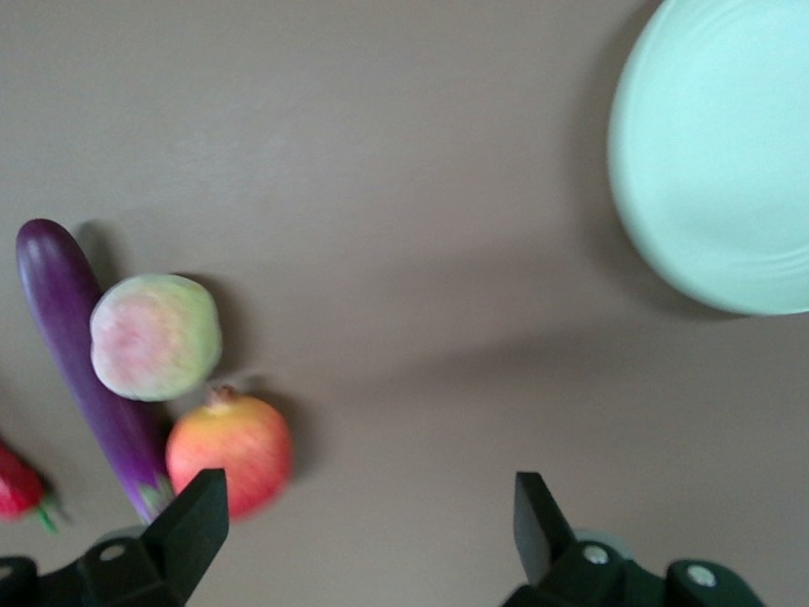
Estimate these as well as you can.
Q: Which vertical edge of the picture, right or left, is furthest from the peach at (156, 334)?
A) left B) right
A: B
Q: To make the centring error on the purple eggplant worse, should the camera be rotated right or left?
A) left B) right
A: B
